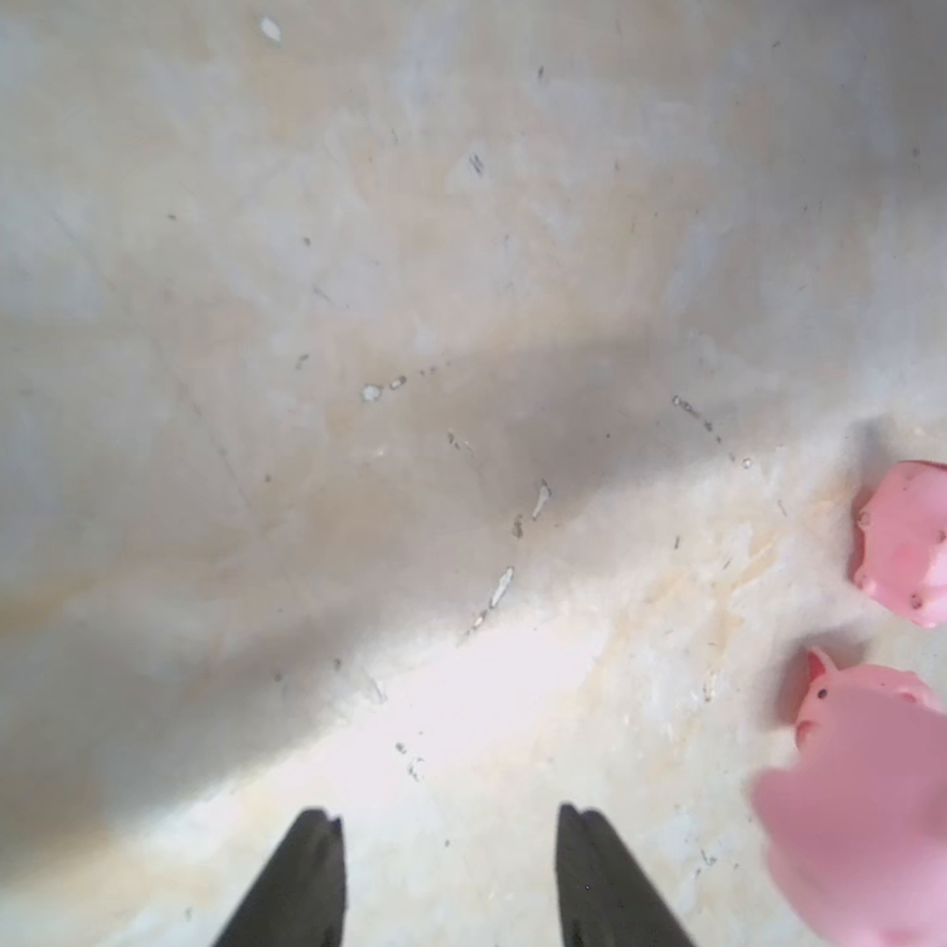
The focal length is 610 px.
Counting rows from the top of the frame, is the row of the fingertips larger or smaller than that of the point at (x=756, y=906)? smaller
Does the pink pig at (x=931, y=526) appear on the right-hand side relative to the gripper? yes
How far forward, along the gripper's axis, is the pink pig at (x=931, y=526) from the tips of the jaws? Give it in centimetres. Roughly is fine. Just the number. 8
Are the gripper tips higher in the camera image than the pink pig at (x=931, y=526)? no
